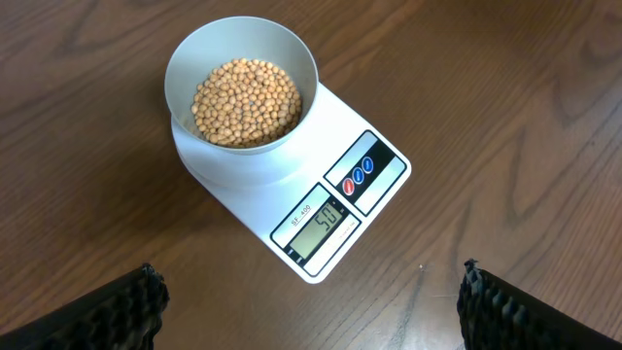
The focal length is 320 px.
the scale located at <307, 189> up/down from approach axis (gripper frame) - down: 0.07m
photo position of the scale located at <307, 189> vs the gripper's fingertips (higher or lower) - higher
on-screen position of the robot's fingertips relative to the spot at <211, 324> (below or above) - above
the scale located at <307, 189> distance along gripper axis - 0.19m
